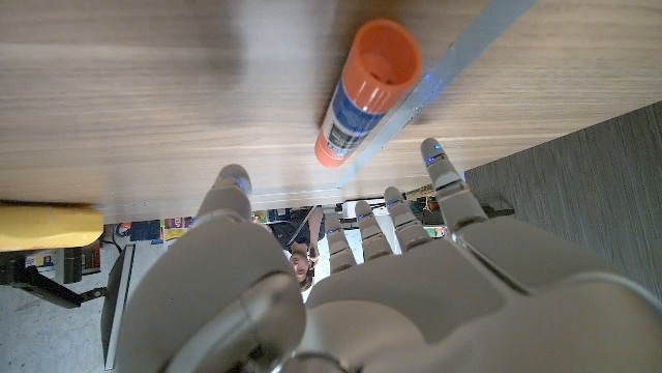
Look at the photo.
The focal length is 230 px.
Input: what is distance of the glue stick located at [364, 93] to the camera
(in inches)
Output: About 3.6 inches.
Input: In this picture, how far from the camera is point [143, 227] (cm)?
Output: Estimated at 76.3 centimeters.
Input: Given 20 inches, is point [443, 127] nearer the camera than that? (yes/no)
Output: yes
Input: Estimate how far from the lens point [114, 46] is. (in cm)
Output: It's about 8.5 centimeters away.
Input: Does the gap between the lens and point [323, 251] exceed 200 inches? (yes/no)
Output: no
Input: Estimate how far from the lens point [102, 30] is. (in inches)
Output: Around 3.1 inches.
